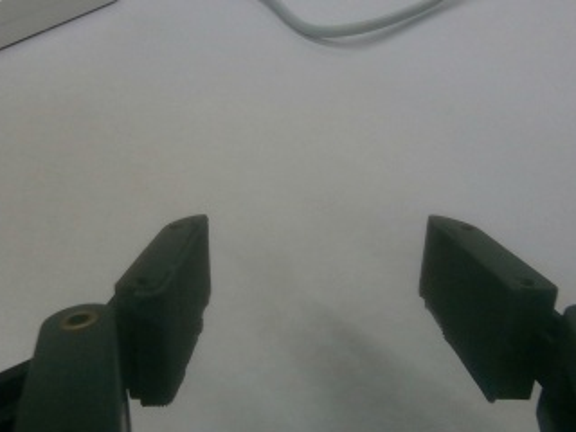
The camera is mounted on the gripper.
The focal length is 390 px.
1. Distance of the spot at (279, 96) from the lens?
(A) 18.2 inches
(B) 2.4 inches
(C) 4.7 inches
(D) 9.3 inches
D
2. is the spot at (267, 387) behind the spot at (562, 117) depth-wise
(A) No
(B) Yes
A
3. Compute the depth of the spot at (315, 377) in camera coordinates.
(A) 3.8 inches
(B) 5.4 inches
B
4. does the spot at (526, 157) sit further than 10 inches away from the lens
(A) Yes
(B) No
B
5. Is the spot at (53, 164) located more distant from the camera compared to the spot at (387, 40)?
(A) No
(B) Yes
A
